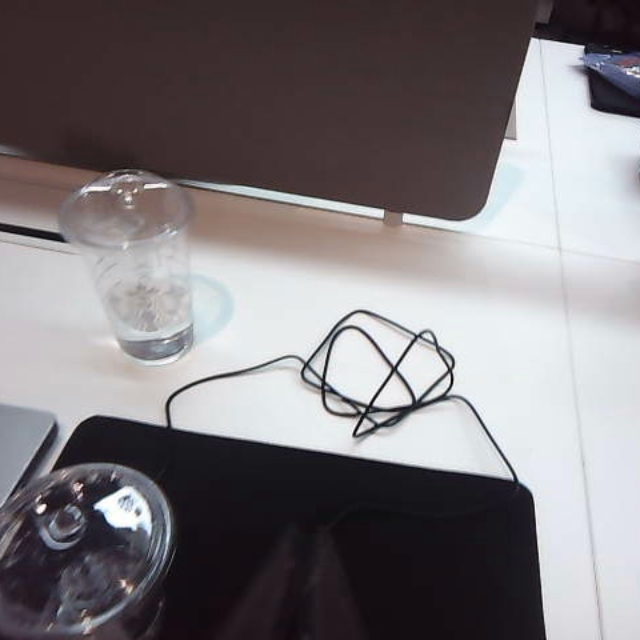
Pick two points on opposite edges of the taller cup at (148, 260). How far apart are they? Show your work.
Physical size ≈ 16.2 cm
Edge pixels: (105, 174), (191, 344)
Apparent size = √((191 − 105)² + (344 − 174)²) = 191 px
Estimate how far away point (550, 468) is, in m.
0.495
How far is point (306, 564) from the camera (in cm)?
41.6
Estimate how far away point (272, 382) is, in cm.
53.5
